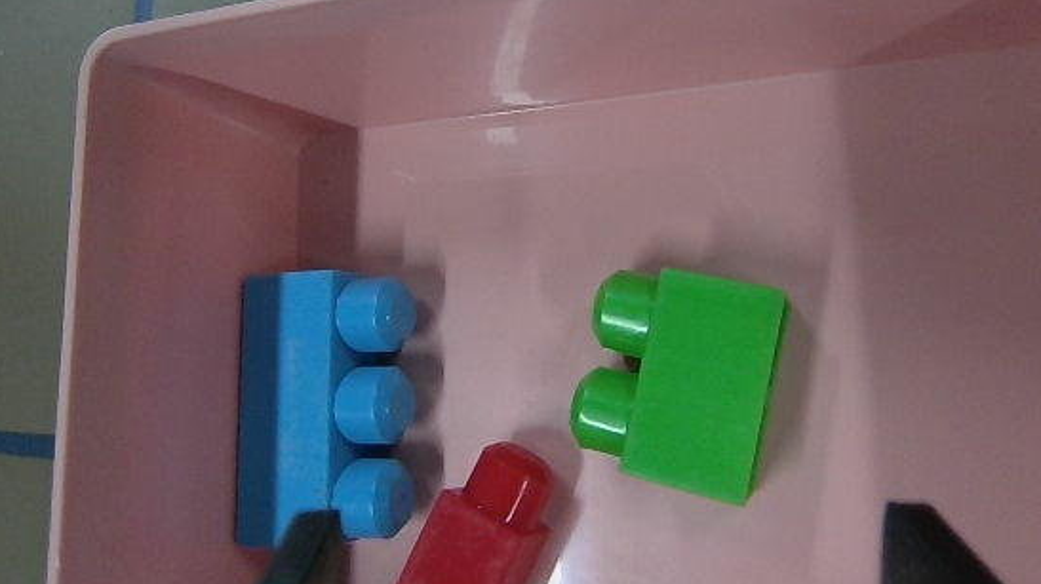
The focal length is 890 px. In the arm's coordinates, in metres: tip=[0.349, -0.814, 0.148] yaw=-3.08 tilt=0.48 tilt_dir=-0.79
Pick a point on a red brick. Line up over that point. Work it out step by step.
Red brick: at (482, 546)
Spot straight below the gripper: (703, 485)
Gap right in the picture ≈ -0.072 m
Gap up in the picture ≈ -0.019 m
Picture right, in the arm's axes = (cos(yaw), sin(yaw)) = (cos(-3.08), sin(-3.08)) = (-0.998, -0.062)
Picture up, in the arm's axes = (-sin(yaw), cos(yaw)) = (0.062, -0.998)
Move = gap right × picture right + gap up × picture up = -0.072 × (-0.998, -0.062) + (-0.019) × (0.062, -0.998) = (0.071, 0.023) m
New position = tip + move = (0.349, -0.814) + (0.071, 0.023) = (0.420, -0.791) m
Length of the move = √(0.071² + 0.023²) = 0.075 m
Lined up before the move (within 0.02 m)? 0.075 ≥ 0.02, so no
